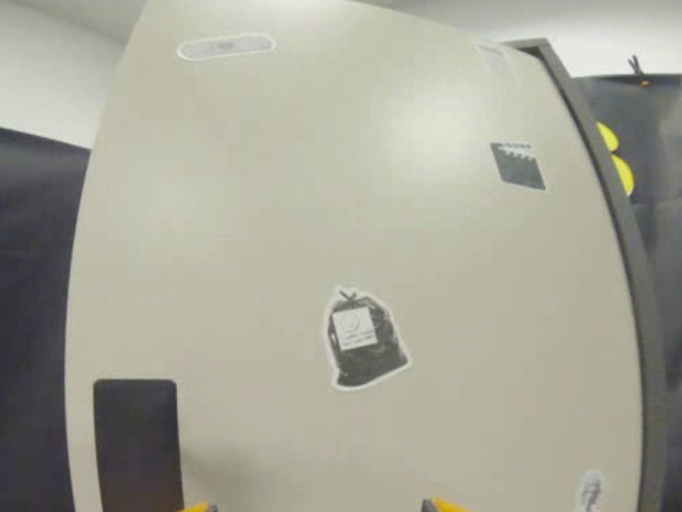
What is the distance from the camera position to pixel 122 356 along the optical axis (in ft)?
0.55

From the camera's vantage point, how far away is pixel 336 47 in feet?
0.92

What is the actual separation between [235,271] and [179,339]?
4.4cm

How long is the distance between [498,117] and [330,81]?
12.7 centimetres

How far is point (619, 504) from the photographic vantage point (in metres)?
0.21

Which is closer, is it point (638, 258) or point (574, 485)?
point (574, 485)

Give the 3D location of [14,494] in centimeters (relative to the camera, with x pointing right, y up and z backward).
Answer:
(-59.8, -45.8, -51.2)

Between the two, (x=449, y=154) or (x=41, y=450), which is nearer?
(x=449, y=154)

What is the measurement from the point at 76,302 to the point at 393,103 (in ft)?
0.74

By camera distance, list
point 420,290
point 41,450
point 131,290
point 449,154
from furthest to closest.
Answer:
point 41,450, point 449,154, point 420,290, point 131,290

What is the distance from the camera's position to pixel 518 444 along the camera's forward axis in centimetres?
20.4

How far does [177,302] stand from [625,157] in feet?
2.94

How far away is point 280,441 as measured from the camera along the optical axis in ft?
0.57

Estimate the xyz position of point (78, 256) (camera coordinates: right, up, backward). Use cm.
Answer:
(-12.1, 0.5, -17.9)

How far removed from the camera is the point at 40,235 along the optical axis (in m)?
0.80

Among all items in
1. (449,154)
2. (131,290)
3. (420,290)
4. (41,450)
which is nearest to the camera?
(131,290)

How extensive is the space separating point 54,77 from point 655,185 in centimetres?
215.7

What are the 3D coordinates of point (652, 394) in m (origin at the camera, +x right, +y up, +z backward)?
(0.225, -0.096, -0.239)

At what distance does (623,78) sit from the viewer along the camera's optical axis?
0.80 metres

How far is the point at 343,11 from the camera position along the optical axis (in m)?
0.31

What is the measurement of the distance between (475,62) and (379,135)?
0.15m

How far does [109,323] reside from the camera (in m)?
0.17

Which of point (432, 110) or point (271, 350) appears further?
point (432, 110)
